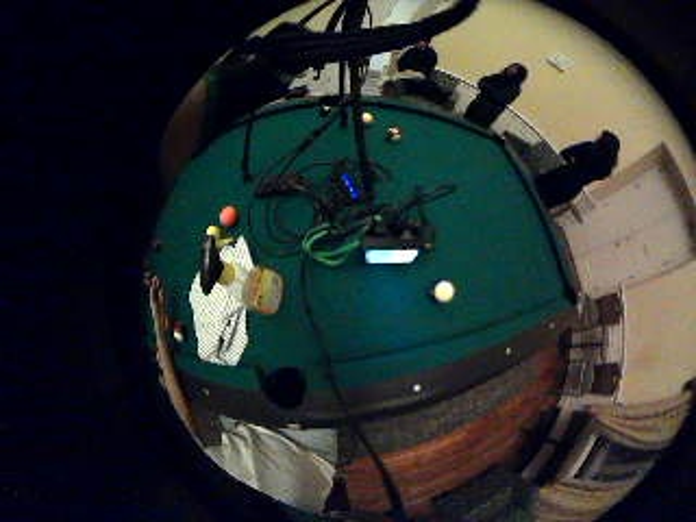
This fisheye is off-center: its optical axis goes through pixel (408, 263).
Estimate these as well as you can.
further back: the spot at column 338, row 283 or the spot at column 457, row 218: The spot at column 457, row 218
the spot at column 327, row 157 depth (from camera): 45.7 centimetres
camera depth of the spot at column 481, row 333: 36.1 centimetres
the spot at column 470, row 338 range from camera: 35.2 centimetres
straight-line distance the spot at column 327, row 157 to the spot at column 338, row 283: 40.0 centimetres
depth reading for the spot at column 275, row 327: 29.3 centimetres
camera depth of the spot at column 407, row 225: 32.7 centimetres
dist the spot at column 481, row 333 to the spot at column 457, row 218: 31.9 centimetres
